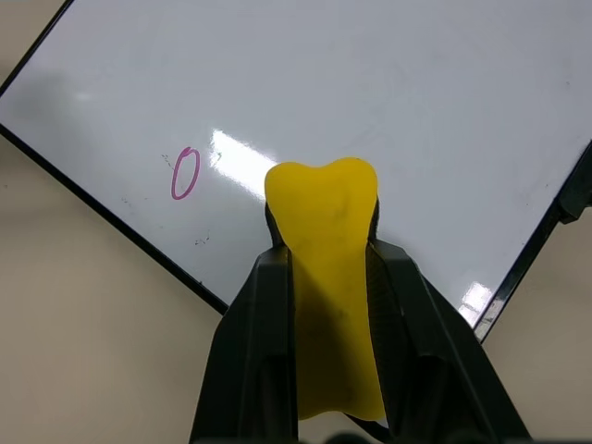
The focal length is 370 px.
the surface at [411, 55] vs the surface at [49, 32] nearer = surface at [411, 55]
far object the surface at [51, 147] vs the surface at [339, 141] = surface at [51, 147]
the surface at [110, 148] range from camera (cm) = 17.5
range to the surface at [165, 79] (cm) = 17.8
depth to the surface at [320, 17] (cm) = 16.6
